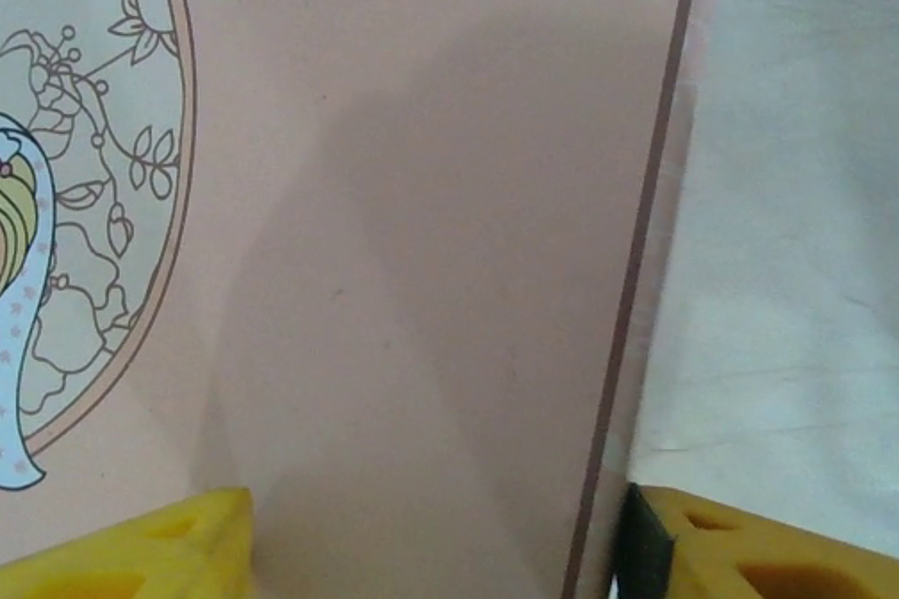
<question>How far must the fingertips go to be at the lid @ (404, 193)?</question>
<answer>4.6 cm</answer>
